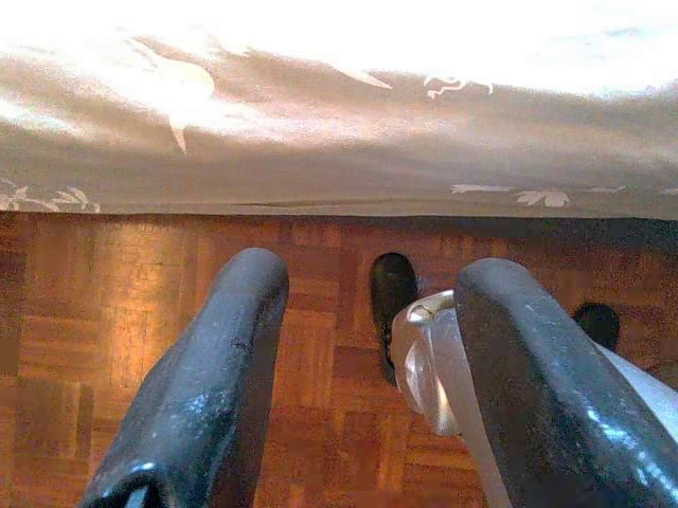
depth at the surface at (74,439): 70.9 centimeters
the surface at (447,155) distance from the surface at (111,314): 63.5 centimeters
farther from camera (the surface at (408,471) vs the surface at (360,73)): The surface at (408,471)
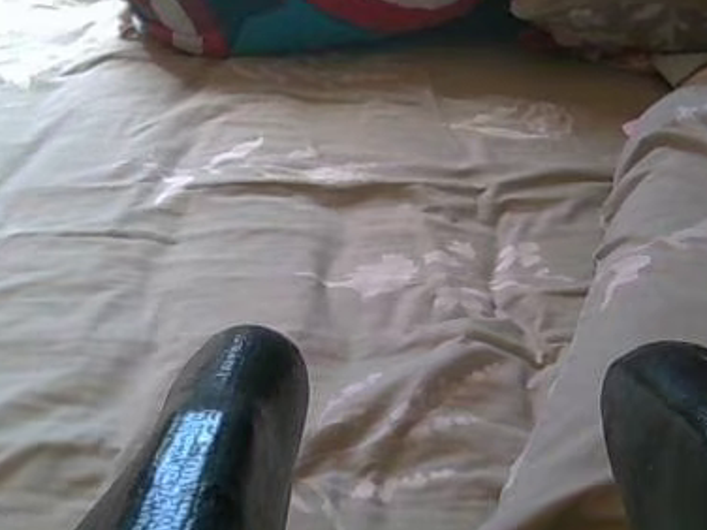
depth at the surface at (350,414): 49.8 centimeters
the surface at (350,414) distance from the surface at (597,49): 65.4 centimeters
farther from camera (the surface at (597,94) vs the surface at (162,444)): The surface at (597,94)
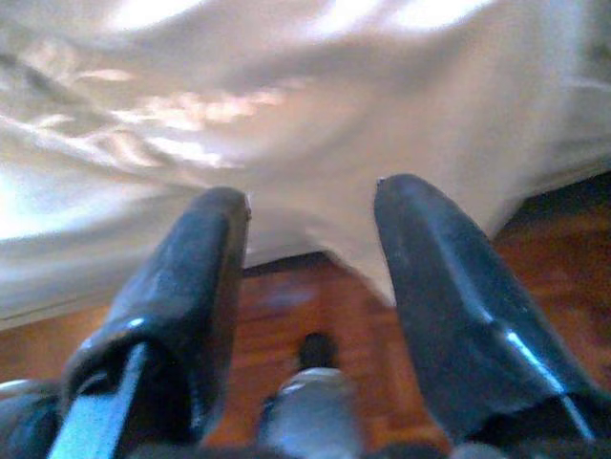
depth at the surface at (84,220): 25.7 centimeters
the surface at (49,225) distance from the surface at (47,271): 4.6 centimeters
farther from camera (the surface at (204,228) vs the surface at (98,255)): The surface at (98,255)
